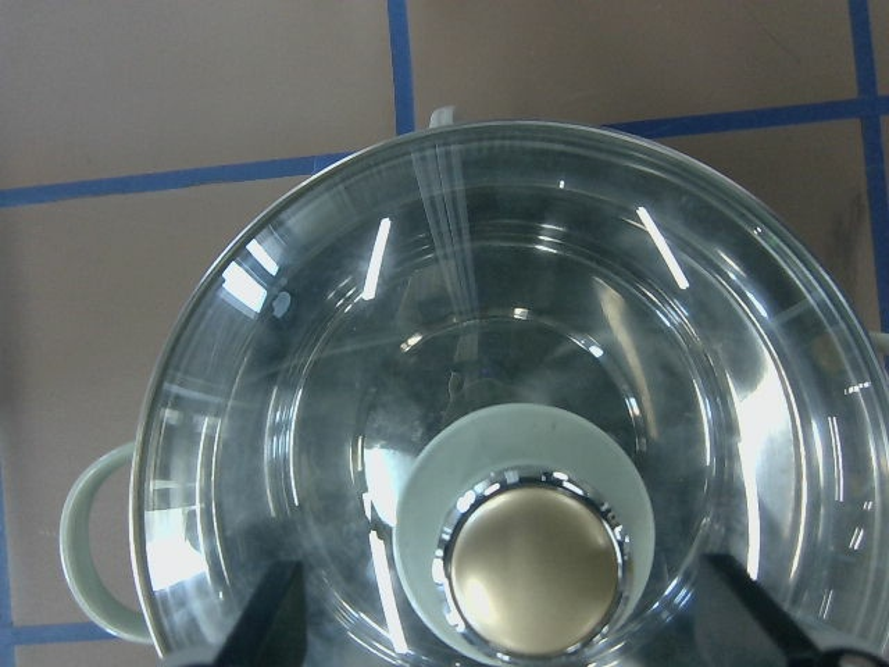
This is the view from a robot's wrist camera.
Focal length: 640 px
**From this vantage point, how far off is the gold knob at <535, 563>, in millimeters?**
140 mm

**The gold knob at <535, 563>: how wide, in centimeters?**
3.7 cm

